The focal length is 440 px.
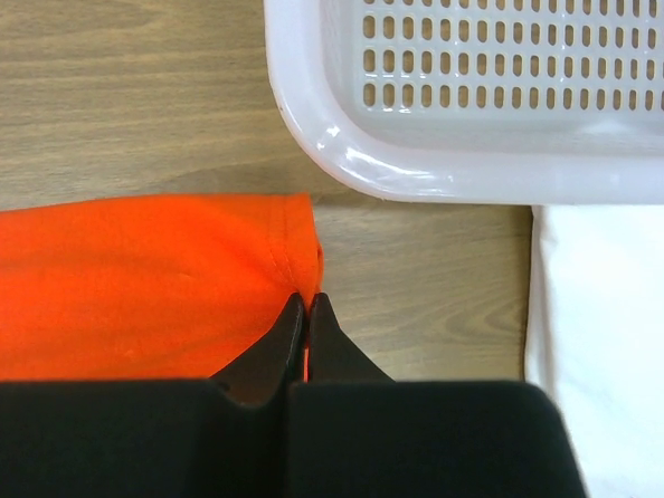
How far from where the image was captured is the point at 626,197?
126 mm

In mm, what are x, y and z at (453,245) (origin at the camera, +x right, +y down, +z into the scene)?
(63, -2, 228)

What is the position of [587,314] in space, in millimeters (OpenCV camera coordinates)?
(126, 32, 216)

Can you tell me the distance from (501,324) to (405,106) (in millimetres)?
125

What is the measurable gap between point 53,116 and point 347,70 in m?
0.136

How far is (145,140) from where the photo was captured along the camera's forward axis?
0.200m

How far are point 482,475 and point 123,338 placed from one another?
188 mm

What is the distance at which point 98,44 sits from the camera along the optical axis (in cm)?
19.4

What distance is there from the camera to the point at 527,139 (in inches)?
7.87

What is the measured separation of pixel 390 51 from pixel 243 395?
19.0 cm

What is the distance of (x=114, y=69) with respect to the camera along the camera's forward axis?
0.196 metres

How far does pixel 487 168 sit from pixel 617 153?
0.160 ft

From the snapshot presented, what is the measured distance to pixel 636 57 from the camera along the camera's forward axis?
0.757 feet

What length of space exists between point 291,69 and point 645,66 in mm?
222

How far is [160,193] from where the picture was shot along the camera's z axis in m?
0.203

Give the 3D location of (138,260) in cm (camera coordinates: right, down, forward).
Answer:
(-8.3, 0.5, 18.6)

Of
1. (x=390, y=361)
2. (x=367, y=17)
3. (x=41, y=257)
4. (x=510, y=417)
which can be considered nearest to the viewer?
(x=510, y=417)

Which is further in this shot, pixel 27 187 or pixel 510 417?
pixel 27 187

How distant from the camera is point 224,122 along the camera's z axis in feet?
0.673

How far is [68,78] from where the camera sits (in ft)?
0.633

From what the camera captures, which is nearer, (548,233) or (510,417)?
(510,417)

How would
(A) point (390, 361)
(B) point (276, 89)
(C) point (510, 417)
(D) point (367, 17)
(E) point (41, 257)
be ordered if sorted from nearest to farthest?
(C) point (510, 417)
(B) point (276, 89)
(E) point (41, 257)
(D) point (367, 17)
(A) point (390, 361)

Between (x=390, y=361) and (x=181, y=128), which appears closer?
(x=181, y=128)
